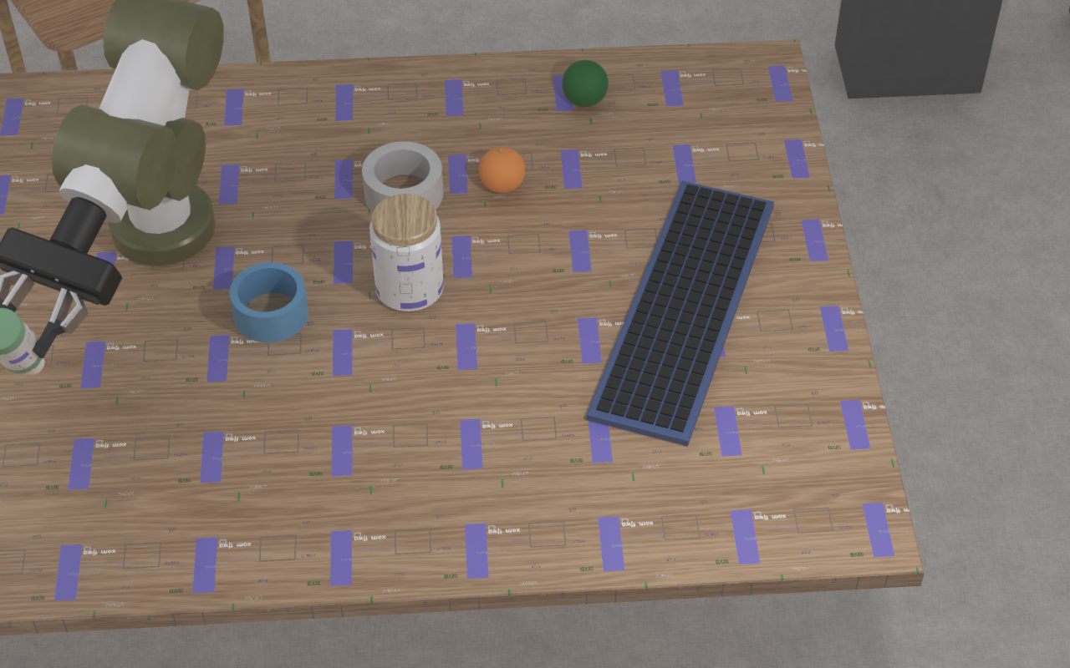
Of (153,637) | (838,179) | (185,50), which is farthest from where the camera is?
(838,179)

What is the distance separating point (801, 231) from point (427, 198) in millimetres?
506

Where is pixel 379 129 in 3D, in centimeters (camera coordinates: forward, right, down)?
(268.9, -22.1, -29.0)

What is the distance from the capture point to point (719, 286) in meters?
2.470

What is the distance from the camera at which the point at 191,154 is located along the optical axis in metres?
2.445

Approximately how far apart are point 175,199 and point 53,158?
0.188 metres

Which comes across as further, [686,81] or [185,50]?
[686,81]

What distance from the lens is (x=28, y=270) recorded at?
2273mm

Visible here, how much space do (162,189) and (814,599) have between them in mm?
1382

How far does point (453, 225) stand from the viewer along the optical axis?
256.5 centimetres

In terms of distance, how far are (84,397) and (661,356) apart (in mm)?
724

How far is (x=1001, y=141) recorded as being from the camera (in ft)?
12.765

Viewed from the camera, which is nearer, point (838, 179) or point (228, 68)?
point (228, 68)

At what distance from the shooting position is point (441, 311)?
2.462 m

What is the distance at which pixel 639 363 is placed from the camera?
238.1cm

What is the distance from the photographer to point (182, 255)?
2.509 metres

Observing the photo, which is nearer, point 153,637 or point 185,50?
point 185,50

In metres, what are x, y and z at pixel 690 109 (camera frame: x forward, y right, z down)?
(2.714, 0.223, -0.322)

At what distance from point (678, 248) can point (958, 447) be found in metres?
1.076

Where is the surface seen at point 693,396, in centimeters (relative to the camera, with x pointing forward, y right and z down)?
(234.6, 19.6, 7.7)

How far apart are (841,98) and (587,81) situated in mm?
1436

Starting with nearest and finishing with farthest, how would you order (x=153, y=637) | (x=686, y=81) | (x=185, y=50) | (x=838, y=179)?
1. (x=185, y=50)
2. (x=686, y=81)
3. (x=153, y=637)
4. (x=838, y=179)

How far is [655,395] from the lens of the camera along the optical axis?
2347 millimetres
